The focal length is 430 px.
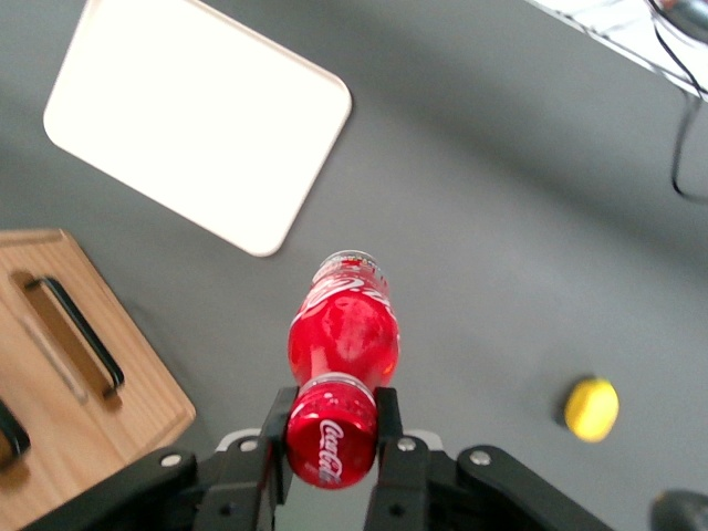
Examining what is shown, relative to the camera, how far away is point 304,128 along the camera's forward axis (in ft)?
1.915

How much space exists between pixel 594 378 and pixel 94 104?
81.3 centimetres

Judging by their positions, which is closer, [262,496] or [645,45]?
[262,496]

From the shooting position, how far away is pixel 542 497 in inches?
3.44

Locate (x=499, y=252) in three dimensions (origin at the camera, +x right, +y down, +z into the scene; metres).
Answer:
(0.195, -0.019, 0.593)

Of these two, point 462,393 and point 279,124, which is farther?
point 462,393

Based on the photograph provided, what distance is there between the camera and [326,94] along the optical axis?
22.64 inches

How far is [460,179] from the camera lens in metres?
0.583

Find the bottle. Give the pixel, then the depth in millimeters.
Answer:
(341,344), 156 millimeters

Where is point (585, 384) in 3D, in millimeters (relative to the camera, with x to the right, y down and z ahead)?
(319, 167, 596)

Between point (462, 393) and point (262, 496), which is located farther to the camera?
point (462, 393)

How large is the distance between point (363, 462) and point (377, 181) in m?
0.502

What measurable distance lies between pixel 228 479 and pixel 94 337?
532 millimetres

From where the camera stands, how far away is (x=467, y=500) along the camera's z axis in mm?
97

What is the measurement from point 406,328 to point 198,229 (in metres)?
0.332

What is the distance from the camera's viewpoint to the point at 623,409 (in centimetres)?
61.4

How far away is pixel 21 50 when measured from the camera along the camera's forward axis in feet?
1.941

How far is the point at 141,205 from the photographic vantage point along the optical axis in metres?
0.614
